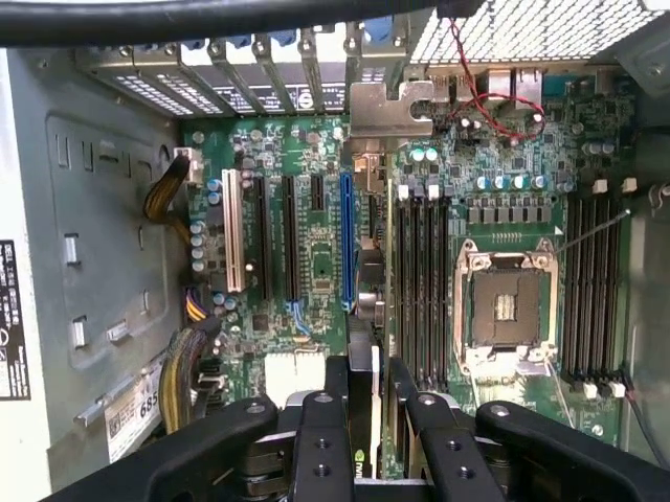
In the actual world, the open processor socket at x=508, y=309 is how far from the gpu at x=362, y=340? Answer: 19.6 cm
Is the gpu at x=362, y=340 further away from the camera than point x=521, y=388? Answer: no
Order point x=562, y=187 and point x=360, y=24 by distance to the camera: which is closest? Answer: point x=360, y=24
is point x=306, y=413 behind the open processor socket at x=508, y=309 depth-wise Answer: no
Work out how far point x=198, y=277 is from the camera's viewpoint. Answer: 30.2 cm
